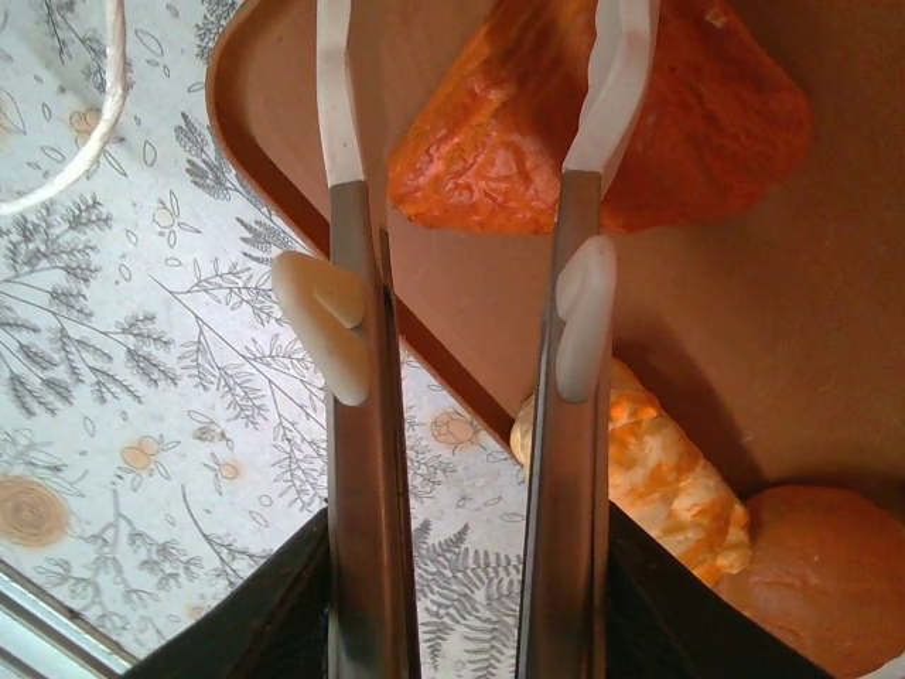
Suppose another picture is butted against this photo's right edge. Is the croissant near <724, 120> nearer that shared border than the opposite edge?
Yes
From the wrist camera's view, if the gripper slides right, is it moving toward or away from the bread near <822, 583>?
Toward
